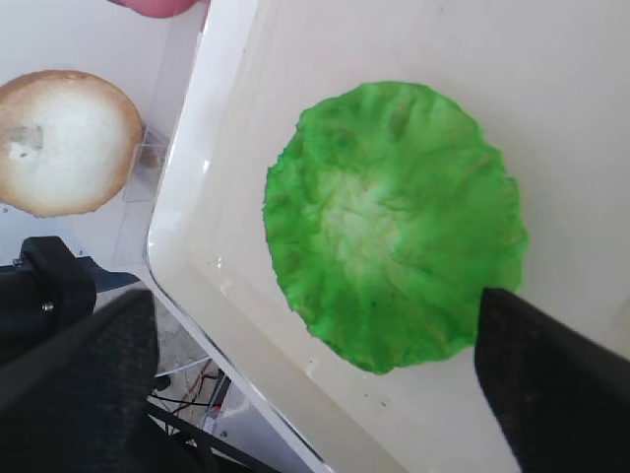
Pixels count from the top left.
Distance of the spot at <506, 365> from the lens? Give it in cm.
9
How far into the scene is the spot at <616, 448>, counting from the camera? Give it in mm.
60
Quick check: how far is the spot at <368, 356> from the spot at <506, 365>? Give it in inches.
4
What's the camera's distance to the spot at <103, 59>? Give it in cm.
37
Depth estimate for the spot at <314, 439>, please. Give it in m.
0.23
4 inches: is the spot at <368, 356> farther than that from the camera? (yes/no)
yes
